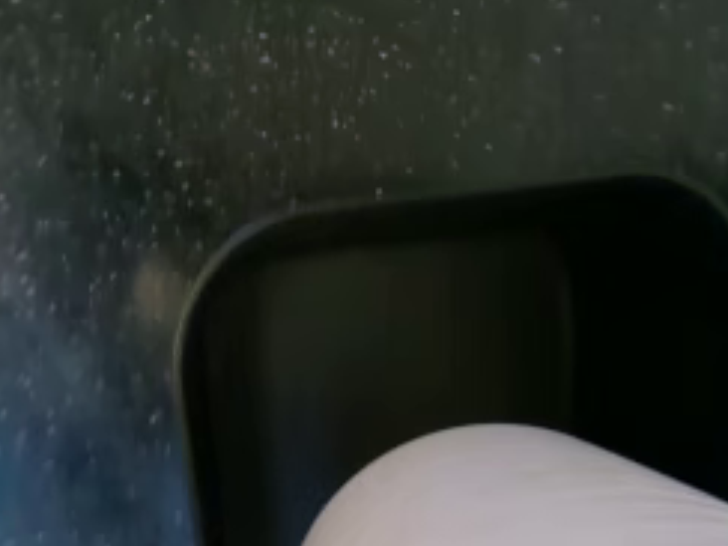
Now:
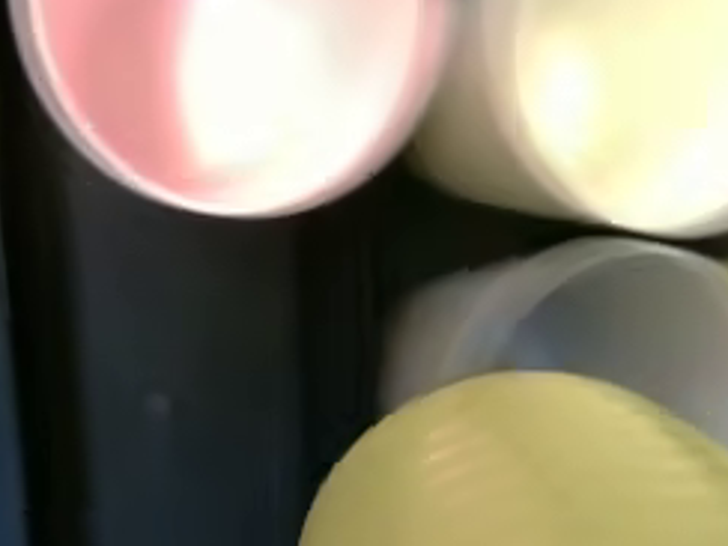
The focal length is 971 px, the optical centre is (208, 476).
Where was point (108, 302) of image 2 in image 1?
out of view
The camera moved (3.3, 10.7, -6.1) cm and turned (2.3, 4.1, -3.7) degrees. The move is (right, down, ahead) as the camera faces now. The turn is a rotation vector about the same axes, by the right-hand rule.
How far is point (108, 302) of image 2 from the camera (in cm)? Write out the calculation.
Same point in image 1: out of view, so can't triangulate
Depth by eye ≈ 25.3 cm
